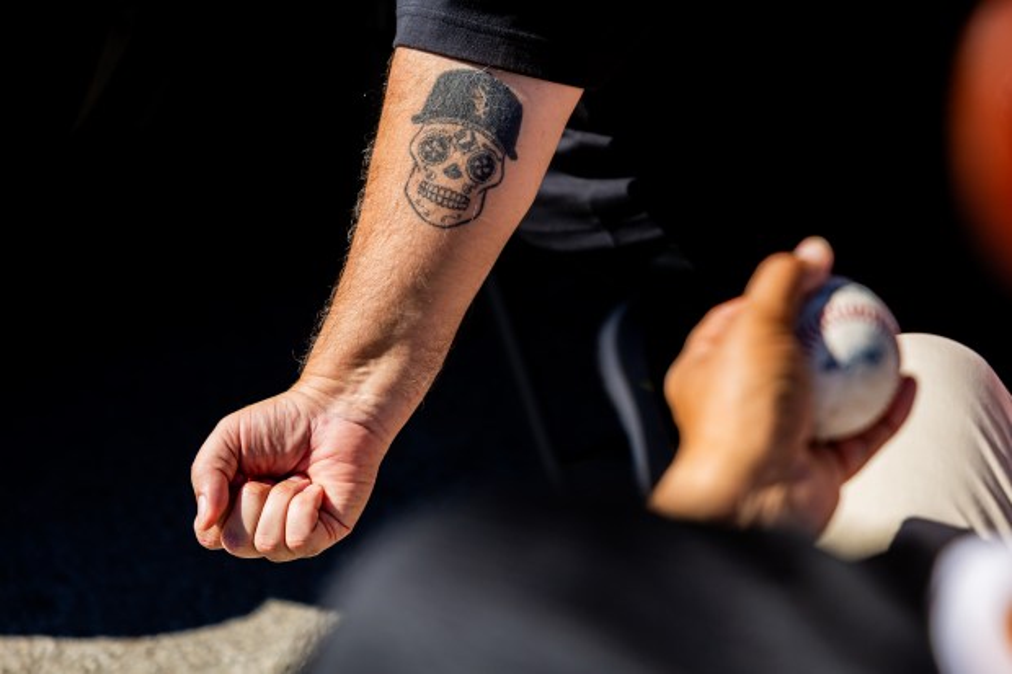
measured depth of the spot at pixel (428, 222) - 37 inches.
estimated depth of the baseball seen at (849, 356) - 29 inches.
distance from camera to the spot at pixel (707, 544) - 24 inches.
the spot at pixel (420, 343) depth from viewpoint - 37 inches.
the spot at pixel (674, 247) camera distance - 42 inches.
